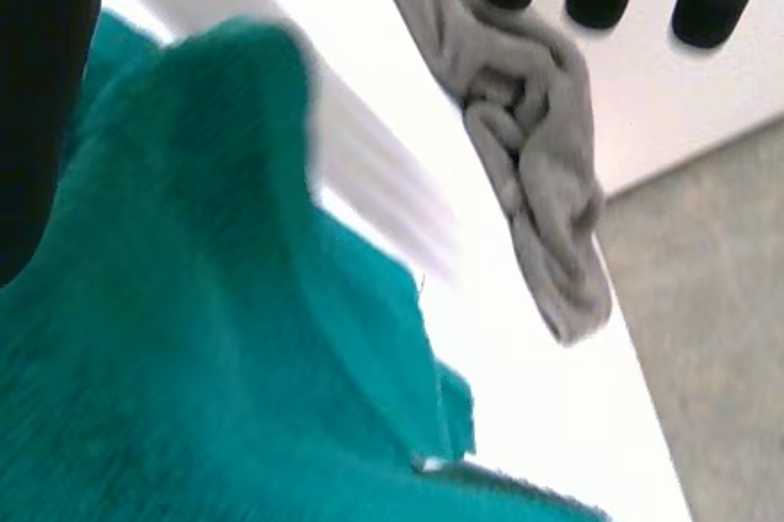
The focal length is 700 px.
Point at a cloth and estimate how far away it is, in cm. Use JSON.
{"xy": [512, 71], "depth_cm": 49.9}
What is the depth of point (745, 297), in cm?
72.8
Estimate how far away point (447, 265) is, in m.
0.362
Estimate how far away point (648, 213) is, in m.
0.858
